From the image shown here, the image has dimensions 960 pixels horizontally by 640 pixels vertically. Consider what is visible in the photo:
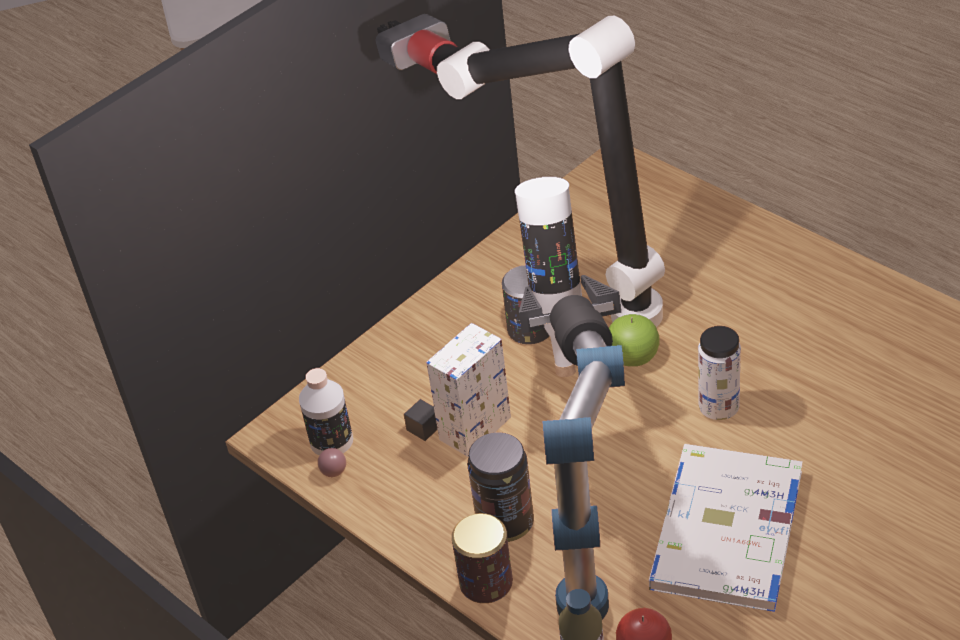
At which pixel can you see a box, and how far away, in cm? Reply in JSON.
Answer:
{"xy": [469, 388], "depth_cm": 231.5}

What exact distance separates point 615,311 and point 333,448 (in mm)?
466

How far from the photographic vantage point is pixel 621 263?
2476mm

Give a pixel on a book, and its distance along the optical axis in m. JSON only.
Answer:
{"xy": [727, 527], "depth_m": 2.227}

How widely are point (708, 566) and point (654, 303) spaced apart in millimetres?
508

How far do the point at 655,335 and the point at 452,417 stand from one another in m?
0.346

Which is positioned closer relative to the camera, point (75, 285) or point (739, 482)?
point (739, 482)

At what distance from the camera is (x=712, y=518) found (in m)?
2.241

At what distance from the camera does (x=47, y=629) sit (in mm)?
3216

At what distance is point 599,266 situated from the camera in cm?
266.6

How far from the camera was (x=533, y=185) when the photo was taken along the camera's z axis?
229.9 centimetres

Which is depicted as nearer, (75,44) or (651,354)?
(651,354)

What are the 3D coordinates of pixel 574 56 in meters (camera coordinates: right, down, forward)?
(0.132, -0.368, 2.257)

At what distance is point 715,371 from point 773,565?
301 mm

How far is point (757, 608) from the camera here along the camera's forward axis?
2.153 meters

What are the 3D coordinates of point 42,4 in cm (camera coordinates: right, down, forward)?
(-132.9, -95.9, 490.6)

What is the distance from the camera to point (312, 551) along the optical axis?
3242 millimetres

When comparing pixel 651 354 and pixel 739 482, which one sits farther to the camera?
pixel 651 354

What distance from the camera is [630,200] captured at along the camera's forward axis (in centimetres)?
239.2
